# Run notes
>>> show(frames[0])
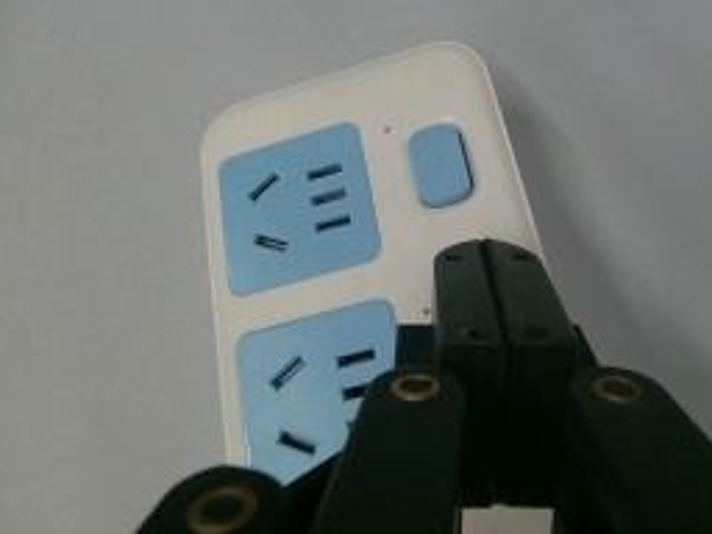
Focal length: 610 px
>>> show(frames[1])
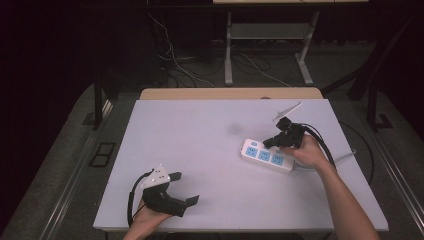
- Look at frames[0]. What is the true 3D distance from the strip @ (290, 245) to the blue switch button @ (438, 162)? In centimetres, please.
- 4 cm.
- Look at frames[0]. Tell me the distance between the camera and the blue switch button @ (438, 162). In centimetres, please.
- 13 cm.
